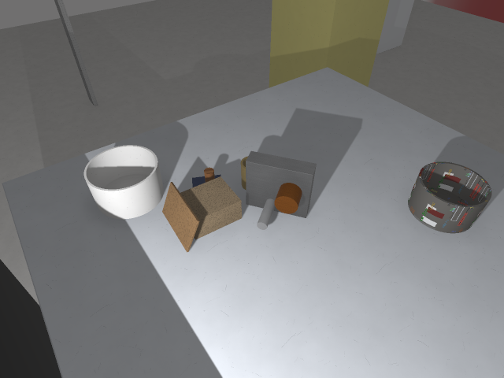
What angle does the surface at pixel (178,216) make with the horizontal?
66 degrees
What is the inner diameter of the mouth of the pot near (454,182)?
116 mm
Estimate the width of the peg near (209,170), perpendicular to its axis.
21 mm
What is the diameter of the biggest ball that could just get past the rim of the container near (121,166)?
130 mm
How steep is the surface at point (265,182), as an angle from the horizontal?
90 degrees
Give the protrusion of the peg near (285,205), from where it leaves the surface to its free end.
37 mm
